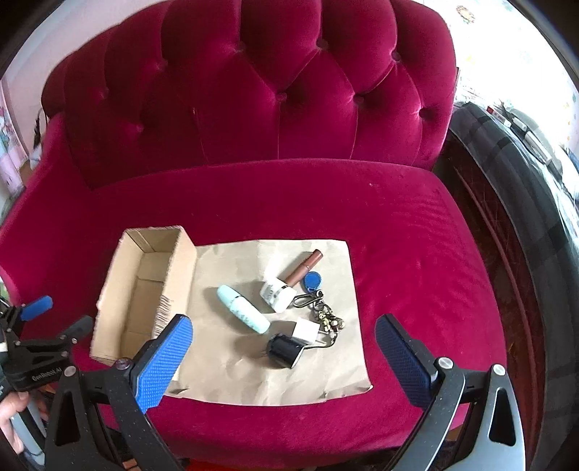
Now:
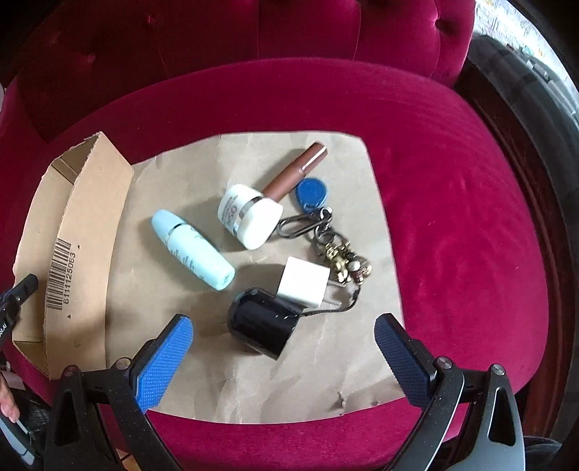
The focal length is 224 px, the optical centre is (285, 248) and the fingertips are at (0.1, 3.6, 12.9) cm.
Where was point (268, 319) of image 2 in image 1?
[288, 348]
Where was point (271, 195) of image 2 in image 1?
[290, 282]
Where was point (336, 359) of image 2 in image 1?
[323, 372]
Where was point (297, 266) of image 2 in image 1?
[303, 322]
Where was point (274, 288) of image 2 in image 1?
[290, 333]
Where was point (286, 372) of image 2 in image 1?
[295, 378]
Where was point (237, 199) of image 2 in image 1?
[273, 286]
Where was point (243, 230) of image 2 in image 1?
[275, 303]
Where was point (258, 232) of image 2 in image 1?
[282, 304]
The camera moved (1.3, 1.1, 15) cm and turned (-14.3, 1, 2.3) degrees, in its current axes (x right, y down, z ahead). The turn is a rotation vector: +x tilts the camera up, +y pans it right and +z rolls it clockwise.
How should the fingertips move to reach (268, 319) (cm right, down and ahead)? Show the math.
Same point in image 1: (288, 348)
Lens distortion: too large to triangulate
Estimated depth ≈ 12.9 cm
Right of the camera = (x - centre x) × depth / focal length = (268 - 285) × 12.9 / 224 = -1.0 cm
Down from the camera = (y - centre y) × depth / focal length = (319 - 248) × 12.9 / 224 = 4.1 cm
Offset = (right, down, depth) - fingertips = (-1.0, 4.1, 12.9) - (0.1, 3.6, 12.9) = (-1.1, 0.5, 0.0) cm
Between the fingers? yes
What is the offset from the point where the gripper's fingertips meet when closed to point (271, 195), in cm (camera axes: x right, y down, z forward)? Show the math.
Same point in image 1: (290, 282)
Lens distortion: small
With the camera's turn undone = (290, 282) rotated by (14.3, -1, -2.3) degrees = (286, 226)
Disparity in y = 226 - 195 = 31 px
Pixels from centre = 226 - 248 = -22 px
Depth = (focal length × move down - pixels from centre × move ahead) / disparity = (224 × 1.1 - (-22) × 15) / 31 = (246.4 - (-330)) / 31 = 576.4 / 31 = 18.6 cm
Right of the camera = (x - centre x) × depth / focal length = (271 - 285) × 18.6 / 224 = -1.2 cm
Down from the camera = (y - centre y) × depth / focal length = (195 - 248) × 18.6 / 224 = -4.4 cm
Offset = (right, down, depth) - fingertips = (-1.2, -4.4, 18.6) - (0.1, 3.6, 12.9) = (-1.3, -8.0, 5.7) cm
Between the fingers? no
